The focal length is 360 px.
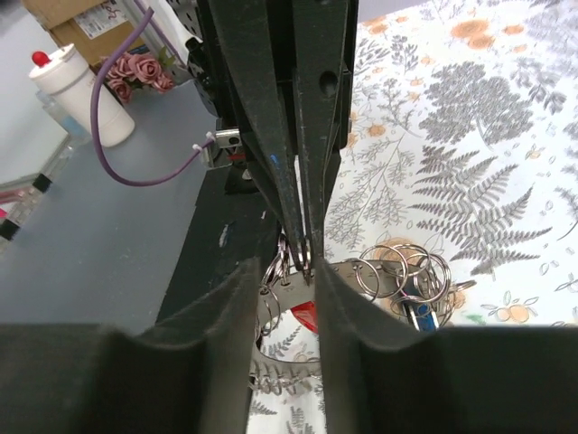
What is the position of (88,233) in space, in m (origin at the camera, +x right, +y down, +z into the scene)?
(-0.293, 0.019, 0.516)

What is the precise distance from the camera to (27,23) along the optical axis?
1861 mm

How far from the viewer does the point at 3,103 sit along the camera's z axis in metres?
1.633

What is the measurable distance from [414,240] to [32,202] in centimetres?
68.0

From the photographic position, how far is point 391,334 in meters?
0.073

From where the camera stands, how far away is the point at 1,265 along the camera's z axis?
556 millimetres

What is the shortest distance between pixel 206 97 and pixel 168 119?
283 mm

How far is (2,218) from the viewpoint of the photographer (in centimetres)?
60.1

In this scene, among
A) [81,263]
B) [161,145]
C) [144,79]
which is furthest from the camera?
[144,79]

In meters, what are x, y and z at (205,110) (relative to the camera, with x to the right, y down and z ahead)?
(-0.145, -0.190, 0.610)

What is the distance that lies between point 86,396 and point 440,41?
0.562 metres

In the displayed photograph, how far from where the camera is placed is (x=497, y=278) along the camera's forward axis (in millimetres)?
265

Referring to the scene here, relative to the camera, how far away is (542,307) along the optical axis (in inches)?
9.53

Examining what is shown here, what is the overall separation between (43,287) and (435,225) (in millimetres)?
499

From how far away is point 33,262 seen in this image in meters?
0.525

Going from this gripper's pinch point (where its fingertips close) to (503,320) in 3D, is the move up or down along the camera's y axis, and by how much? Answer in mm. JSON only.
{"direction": "down", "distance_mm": 51}

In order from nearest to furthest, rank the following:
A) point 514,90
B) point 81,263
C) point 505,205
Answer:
1. point 505,205
2. point 514,90
3. point 81,263

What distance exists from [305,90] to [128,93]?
2.400 ft

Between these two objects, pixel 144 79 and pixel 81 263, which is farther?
pixel 144 79

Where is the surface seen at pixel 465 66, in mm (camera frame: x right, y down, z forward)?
(214, -187, 427)

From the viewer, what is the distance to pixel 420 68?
45.8 cm

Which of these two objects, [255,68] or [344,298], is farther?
[255,68]

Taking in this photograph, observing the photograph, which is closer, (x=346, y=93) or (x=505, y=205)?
(x=346, y=93)

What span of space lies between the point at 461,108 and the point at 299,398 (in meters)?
0.337

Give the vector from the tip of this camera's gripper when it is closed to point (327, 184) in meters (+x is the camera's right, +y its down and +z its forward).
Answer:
(0.022, -0.039, 0.043)

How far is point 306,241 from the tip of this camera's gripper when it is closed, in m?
0.017

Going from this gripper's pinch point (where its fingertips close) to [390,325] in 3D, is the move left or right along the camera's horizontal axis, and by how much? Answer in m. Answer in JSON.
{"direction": "right", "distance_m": 0.024}
